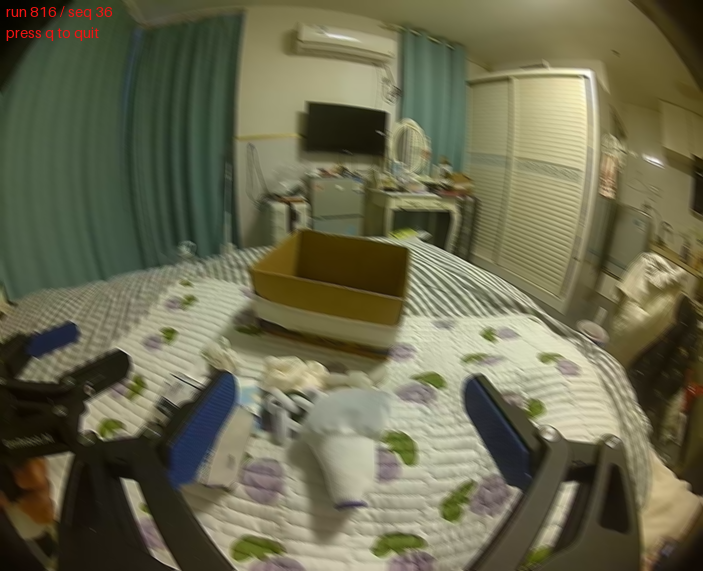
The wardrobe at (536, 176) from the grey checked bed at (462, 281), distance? A string stretched from the wardrobe at (536, 176) to the grey checked bed at (462, 281) would measure 1.971 m.
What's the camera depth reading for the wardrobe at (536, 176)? The wardrobe at (536, 176) appears at a camera distance of 1.699 m.
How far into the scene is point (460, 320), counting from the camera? The scene depth at point (460, 320) is 0.463 m.
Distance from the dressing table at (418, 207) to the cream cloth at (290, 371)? The straight-line distance between the cream cloth at (290, 371) and the dressing table at (418, 207) is 2.029 m.
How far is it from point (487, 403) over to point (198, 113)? Point (487, 403) and point (198, 113) are 2.361 m apart.
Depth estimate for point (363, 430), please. Along the camera's viewing axis, point (363, 430) is 0.201 m out.
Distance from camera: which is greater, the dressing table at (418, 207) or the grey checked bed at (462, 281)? From the camera's viewpoint, the farther of the dressing table at (418, 207) and the grey checked bed at (462, 281) is the dressing table.
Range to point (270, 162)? From the look of it, point (270, 162) is 1.876 m from the camera.
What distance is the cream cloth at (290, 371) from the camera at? The cream cloth at (290, 371) sits 0.282 m from the camera.
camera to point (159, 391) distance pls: The distance from the camera to point (159, 391) is 0.281 m.
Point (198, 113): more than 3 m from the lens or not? No.
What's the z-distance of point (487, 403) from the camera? Measured from the camera, point (487, 403) is 0.083 m away.
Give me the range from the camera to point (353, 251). The camera sees point (353, 251) at a depth of 0.502 m.
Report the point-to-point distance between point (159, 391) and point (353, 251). The vector from point (159, 391) to point (353, 251) has a length of 0.402 m.
